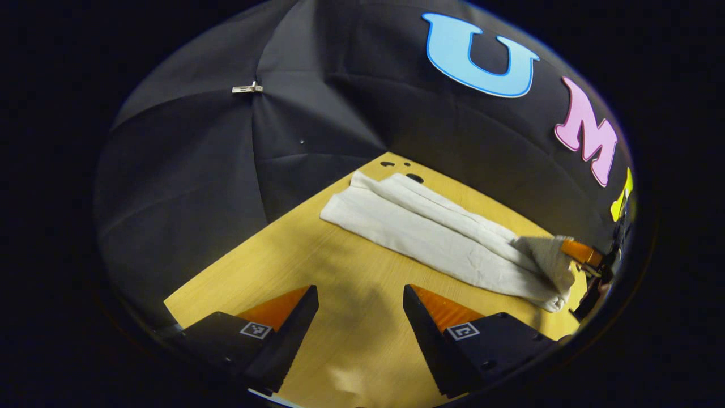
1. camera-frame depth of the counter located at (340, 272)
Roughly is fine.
about 9 inches
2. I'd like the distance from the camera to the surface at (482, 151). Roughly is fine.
about 17 inches
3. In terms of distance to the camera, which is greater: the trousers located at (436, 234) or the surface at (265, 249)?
the trousers located at (436, 234)
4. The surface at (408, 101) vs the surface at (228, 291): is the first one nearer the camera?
no
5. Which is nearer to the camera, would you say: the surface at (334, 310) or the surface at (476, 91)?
the surface at (334, 310)
